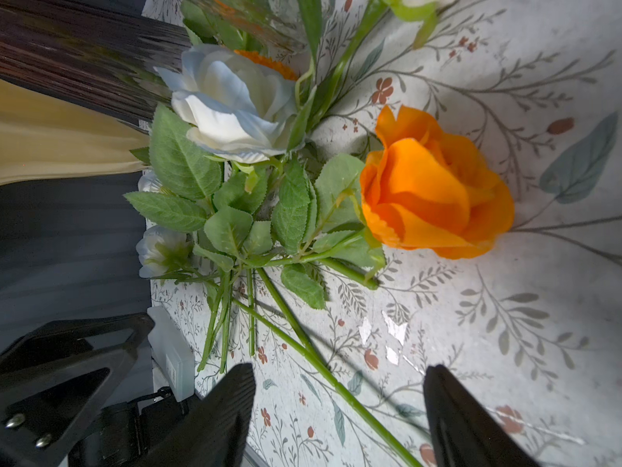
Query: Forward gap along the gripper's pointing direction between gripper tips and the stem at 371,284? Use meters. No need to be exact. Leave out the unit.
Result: 0.08
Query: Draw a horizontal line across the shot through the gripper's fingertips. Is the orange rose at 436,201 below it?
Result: no
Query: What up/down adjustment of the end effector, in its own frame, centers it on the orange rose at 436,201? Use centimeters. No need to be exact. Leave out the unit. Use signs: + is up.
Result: 5
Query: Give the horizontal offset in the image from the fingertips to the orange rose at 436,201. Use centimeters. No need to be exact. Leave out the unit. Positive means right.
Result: 3
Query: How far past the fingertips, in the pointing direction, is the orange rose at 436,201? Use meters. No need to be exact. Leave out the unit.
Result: 0.03
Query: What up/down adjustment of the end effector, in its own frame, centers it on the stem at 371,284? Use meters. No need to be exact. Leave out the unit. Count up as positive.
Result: -0.02
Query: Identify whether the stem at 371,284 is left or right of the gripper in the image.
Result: right
